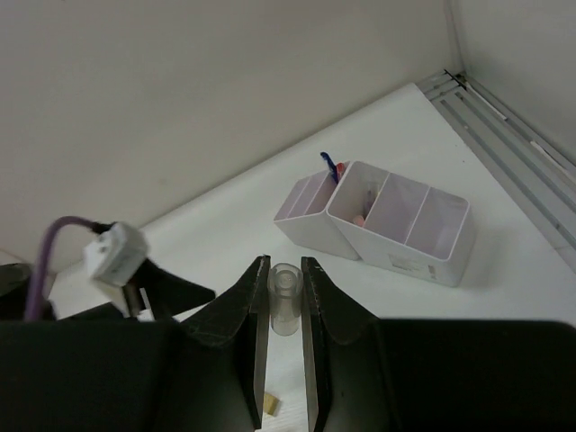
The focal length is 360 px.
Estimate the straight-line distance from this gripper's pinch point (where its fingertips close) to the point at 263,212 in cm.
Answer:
59.0

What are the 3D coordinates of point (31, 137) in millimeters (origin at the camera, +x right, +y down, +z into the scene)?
(-527, -160, 727)

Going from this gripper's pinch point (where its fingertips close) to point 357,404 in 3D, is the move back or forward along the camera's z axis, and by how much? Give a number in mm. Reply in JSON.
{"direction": "back", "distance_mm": 102}

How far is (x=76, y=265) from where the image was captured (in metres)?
1.010

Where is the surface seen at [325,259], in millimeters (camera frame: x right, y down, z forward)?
(67, 74, 587)

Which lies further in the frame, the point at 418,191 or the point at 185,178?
the point at 185,178

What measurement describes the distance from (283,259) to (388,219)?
22.3 centimetres

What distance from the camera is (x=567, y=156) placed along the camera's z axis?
51.8 cm

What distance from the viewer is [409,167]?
612mm

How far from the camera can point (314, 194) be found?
1.713 ft

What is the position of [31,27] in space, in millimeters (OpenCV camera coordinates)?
(-424, -314, 588)

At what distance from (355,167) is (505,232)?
8.48 inches

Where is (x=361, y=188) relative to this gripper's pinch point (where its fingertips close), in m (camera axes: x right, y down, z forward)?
(0.109, -0.058, 0.356)

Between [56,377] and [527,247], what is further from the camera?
[527,247]

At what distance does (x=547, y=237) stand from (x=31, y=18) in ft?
2.763

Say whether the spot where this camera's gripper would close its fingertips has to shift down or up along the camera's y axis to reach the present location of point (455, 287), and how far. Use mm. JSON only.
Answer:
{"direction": "down", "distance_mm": 74}

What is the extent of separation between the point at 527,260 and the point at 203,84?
617mm

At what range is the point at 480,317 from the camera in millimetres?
420

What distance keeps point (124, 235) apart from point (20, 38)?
0.552 meters

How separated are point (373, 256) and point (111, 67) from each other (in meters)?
0.577

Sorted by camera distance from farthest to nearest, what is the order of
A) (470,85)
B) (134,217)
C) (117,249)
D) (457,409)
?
1. (134,217)
2. (470,85)
3. (117,249)
4. (457,409)

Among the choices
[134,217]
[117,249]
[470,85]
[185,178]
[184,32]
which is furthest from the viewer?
[134,217]

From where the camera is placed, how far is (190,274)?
73.7 cm

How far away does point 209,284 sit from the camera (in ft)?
2.264

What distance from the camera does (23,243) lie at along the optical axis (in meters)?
0.938

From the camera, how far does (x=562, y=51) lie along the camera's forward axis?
437 mm

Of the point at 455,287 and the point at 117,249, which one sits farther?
the point at 455,287
